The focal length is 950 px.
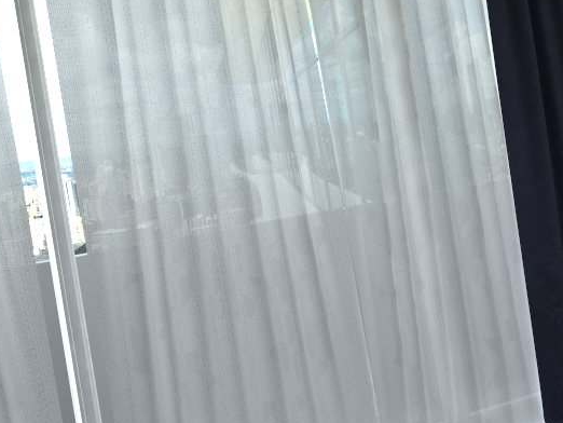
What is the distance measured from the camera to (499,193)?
14.7 feet

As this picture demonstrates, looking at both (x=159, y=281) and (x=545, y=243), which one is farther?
(x=545, y=243)

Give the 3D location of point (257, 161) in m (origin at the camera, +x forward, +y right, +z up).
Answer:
(3.97, -0.10, 0.21)

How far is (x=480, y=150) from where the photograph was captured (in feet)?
14.5

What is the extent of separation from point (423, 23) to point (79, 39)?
5.28 ft

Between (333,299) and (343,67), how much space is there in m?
1.02

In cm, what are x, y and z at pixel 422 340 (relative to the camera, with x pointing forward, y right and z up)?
(427, 63, -58)

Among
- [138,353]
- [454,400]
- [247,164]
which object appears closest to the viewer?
[138,353]

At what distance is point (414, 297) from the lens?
4.25 meters

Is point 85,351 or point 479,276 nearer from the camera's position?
point 85,351

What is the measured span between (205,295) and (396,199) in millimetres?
975

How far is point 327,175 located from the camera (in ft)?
13.4

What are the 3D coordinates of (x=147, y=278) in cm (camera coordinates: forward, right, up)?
(376, -52, -26)

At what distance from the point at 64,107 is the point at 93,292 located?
0.76 metres

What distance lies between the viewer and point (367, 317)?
4122mm

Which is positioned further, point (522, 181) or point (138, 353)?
point (522, 181)

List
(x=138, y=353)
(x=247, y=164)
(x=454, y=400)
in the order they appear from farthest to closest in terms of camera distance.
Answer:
(x=454, y=400)
(x=247, y=164)
(x=138, y=353)

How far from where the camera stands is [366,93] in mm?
4120

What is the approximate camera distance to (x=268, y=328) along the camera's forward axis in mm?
3885

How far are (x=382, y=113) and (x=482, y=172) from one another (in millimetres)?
595

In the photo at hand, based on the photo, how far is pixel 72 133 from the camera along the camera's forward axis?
3638 mm

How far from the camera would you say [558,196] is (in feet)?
15.2

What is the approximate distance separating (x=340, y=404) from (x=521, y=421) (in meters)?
1.00
